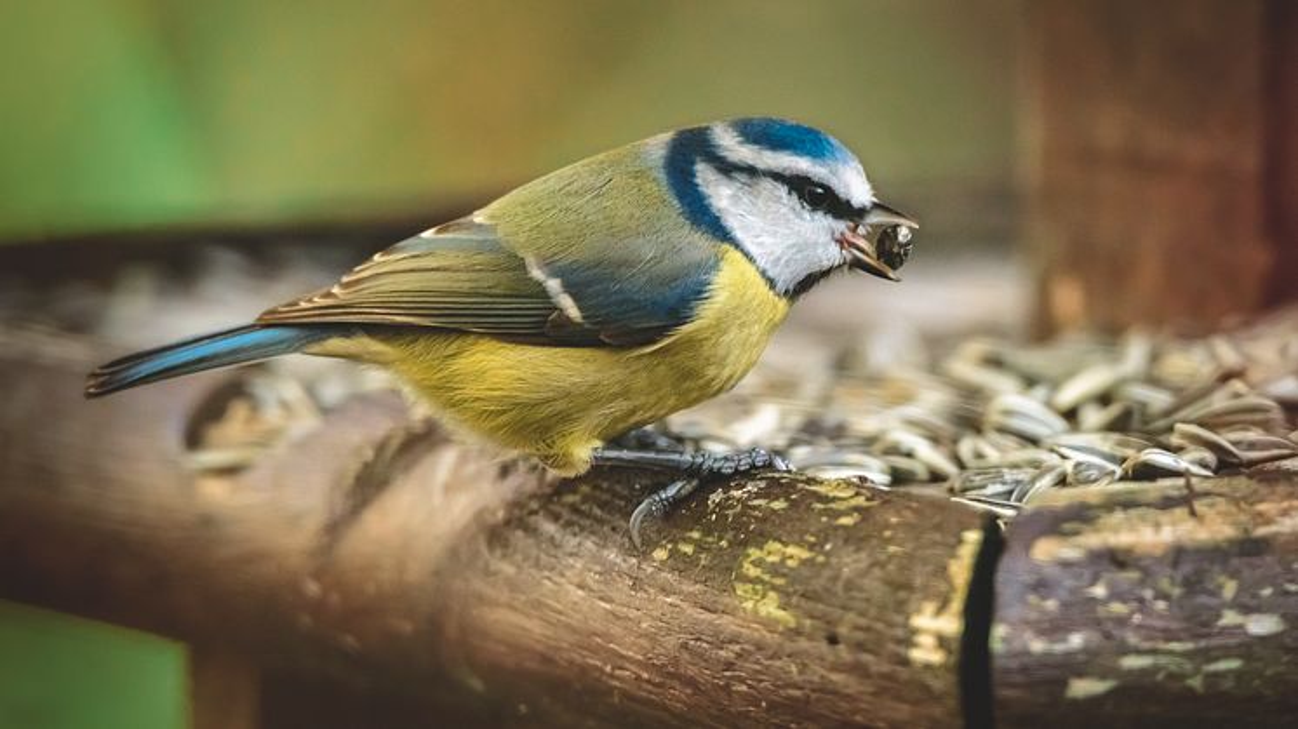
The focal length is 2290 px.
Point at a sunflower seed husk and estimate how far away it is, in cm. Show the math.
Position in the image: (1159, 465)
Edges: (1123, 463), (1211, 472)
Apparent size = sqrt((1211 - 1123)^2 + (472 - 463)^2) = 88 px
Real size: about 1.2 cm
Distance = focal length * real size / apparent size = 2290 * 1.2 / 88 = 31.2 cm
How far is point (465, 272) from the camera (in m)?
0.35
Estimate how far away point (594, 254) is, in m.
0.35
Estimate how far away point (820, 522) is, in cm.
29.5
